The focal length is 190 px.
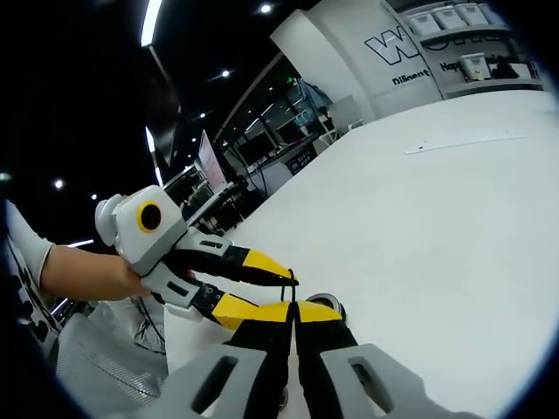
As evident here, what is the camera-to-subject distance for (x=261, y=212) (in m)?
0.546

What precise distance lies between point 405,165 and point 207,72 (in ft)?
11.825

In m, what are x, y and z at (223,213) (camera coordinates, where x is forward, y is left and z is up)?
(3.582, 1.310, 0.014)

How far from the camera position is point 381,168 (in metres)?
0.331

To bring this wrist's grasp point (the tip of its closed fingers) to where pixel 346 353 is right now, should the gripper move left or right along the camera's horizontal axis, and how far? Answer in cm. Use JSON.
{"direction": "right", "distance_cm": 1.7}

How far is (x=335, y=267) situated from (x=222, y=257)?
12.0cm

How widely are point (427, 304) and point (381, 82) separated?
2548 millimetres

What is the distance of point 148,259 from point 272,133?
4.417m

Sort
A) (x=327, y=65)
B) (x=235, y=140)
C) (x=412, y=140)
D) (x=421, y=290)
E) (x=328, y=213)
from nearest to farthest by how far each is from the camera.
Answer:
1. (x=421, y=290)
2. (x=328, y=213)
3. (x=412, y=140)
4. (x=327, y=65)
5. (x=235, y=140)

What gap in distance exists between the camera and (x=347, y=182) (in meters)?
0.373

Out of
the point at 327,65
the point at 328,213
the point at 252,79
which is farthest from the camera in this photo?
the point at 252,79

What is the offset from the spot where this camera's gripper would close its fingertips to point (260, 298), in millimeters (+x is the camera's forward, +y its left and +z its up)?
(93, 39, -48)

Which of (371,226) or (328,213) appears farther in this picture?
(328,213)

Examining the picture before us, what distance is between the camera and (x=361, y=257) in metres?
0.183

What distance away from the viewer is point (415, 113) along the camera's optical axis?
21.58 inches

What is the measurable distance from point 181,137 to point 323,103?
1985mm

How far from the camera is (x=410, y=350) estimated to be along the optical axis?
0.076 m

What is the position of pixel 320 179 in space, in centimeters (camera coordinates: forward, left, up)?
(49.3, -9.0, 9.5)

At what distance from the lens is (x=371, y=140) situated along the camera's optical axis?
538 mm

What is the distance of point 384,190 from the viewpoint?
10.27 inches

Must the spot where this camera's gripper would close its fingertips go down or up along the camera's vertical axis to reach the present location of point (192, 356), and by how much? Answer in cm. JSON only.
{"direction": "down", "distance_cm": 13.5}

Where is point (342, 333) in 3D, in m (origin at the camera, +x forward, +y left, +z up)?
(0.066, -0.024, -0.052)

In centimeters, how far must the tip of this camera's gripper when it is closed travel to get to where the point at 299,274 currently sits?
9.7

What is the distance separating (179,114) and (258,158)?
7.474 feet

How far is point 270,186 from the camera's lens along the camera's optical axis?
92.18 inches

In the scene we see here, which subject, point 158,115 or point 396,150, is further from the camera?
point 158,115

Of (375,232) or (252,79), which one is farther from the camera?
(252,79)
